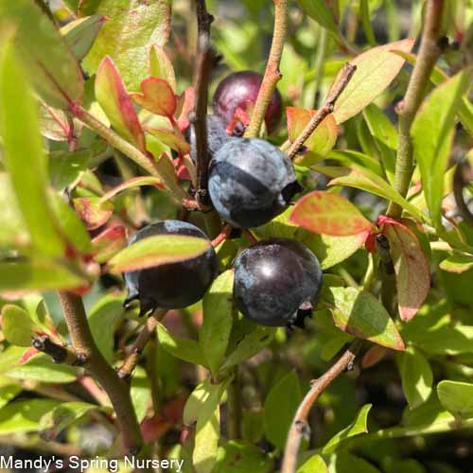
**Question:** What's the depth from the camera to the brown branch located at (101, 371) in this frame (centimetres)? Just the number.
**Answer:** 13.0

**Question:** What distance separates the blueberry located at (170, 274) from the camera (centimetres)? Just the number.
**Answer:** 11.7

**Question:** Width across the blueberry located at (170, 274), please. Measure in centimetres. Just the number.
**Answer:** 1.0

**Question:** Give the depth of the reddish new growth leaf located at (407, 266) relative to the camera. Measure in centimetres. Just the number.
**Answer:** 12.5

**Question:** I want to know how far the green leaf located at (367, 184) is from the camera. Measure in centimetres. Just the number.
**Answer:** 11.7

